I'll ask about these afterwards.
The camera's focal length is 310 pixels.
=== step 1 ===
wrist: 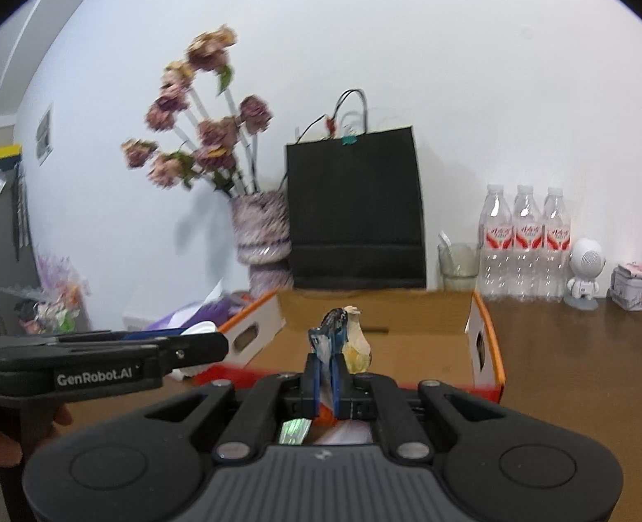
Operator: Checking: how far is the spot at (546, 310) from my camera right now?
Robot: 17.7 in
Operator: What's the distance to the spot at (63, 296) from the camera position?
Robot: 52.4 in
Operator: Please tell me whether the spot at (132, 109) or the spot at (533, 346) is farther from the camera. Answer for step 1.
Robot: the spot at (132, 109)
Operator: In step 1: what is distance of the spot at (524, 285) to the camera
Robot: 19.8 in
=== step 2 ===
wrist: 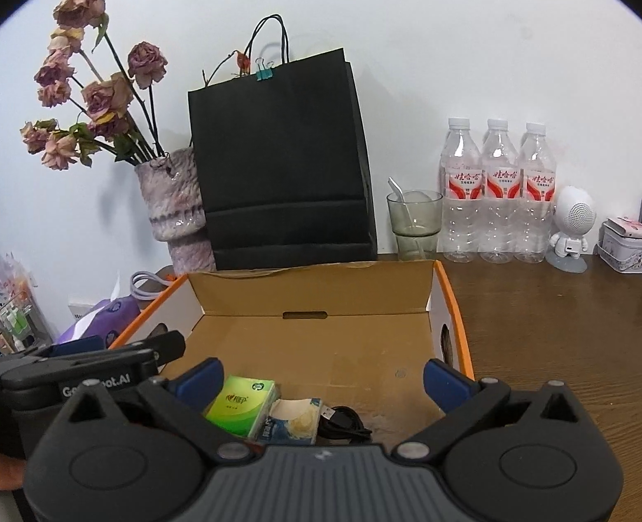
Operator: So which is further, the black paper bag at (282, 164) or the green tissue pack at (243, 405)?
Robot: the black paper bag
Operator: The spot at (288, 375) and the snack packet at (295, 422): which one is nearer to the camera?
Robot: the snack packet at (295, 422)
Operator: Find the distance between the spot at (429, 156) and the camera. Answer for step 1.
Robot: 22.0 in
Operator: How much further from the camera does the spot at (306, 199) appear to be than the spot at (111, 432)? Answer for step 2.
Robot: 14.3 in
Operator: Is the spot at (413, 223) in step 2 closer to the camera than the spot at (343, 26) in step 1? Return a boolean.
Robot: true
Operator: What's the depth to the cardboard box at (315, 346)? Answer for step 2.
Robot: 13.0 in
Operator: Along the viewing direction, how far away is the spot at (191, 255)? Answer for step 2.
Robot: 20.4 in
